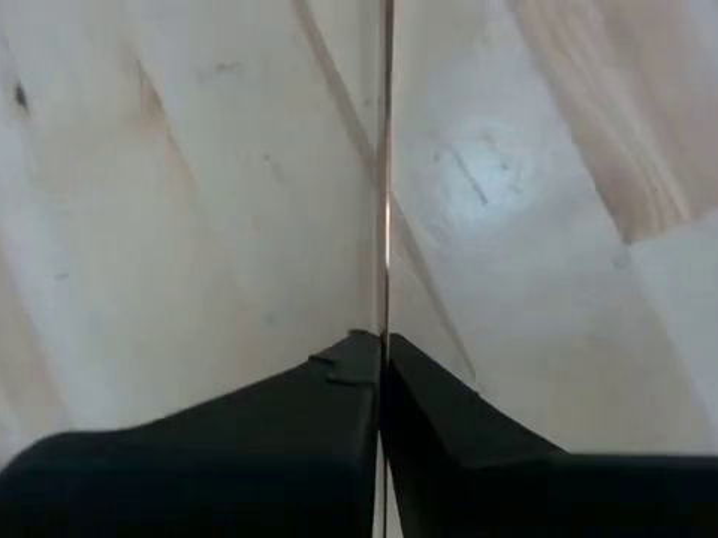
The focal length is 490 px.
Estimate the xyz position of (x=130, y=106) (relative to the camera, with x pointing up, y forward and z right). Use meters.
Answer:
(0.040, 0.116, -0.056)

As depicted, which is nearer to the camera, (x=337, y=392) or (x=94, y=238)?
(x=337, y=392)

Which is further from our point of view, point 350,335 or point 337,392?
point 350,335

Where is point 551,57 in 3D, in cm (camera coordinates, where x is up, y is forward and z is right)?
(4.9, 11.4, 4.4)

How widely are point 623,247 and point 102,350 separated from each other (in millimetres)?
122

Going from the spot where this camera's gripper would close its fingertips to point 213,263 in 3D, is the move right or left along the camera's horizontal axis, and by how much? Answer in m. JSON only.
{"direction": "left", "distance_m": 0.039}

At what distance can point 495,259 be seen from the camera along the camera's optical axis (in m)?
0.111

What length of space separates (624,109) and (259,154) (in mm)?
84

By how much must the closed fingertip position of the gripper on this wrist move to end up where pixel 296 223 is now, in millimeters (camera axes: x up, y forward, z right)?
(30, 3, -19)

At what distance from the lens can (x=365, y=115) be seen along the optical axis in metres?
0.114

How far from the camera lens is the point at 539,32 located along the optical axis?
11.4 cm

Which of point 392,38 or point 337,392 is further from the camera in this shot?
point 392,38

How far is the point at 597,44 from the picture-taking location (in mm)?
113

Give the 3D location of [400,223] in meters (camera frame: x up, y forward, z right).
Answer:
(0.010, 0.112, 0.009)

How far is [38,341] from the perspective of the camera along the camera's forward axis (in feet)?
0.368

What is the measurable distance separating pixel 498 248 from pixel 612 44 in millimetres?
54

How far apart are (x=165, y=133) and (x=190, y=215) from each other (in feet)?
0.070

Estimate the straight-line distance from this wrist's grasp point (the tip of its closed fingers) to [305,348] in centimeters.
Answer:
1.7

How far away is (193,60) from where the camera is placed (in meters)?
0.116

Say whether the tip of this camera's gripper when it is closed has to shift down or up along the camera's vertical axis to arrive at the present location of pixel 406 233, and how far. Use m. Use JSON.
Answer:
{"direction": "up", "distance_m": 0.027}

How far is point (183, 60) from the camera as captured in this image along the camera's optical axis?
0.116 metres

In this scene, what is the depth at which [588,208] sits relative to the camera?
0.364ft

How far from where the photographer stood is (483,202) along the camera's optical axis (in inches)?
4.40
